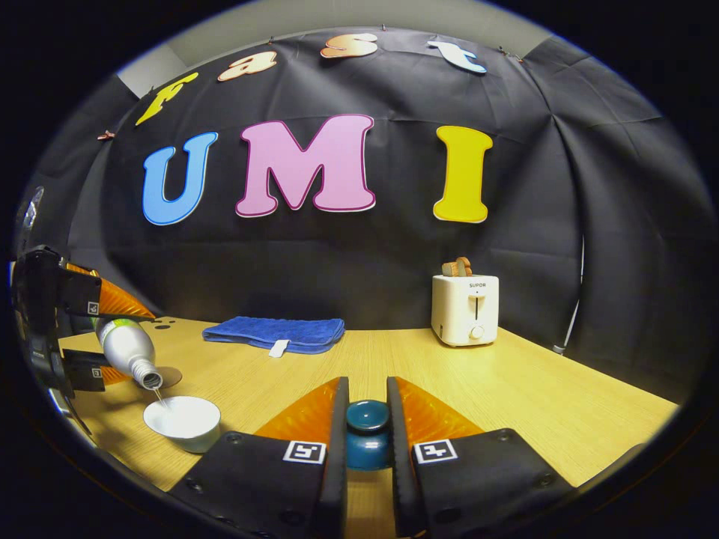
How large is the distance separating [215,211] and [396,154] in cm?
52.8

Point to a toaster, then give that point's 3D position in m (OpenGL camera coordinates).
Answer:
[463,308], at (0.214, -0.091, -0.453)

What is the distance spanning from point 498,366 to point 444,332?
0.17m

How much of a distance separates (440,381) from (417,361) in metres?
0.10

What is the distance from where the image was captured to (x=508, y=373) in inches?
11.92

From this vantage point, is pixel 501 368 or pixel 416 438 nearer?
pixel 416 438

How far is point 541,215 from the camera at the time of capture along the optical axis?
509mm

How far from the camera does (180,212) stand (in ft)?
1.83

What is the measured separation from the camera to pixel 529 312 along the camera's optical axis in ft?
1.81

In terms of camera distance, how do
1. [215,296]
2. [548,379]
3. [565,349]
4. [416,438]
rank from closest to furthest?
[416,438] < [548,379] < [565,349] < [215,296]

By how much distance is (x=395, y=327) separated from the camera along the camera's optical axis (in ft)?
2.23

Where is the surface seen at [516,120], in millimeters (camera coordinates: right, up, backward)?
(463, 514, -467)

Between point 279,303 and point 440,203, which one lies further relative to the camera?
point 279,303

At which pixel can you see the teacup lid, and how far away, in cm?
[367,433], 8.9 cm

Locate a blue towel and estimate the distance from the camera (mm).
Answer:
(273, 332), 567 mm

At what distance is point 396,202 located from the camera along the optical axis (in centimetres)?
59.0

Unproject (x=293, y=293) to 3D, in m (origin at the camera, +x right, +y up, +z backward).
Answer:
(-0.184, -0.074, -0.652)

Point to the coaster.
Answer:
(169, 376)

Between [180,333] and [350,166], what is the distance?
71.8 centimetres

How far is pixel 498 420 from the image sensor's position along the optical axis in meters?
0.19

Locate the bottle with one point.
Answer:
[128, 347]

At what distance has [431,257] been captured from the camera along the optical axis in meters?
0.64

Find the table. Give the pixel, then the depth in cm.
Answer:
(545, 397), 20.3 cm
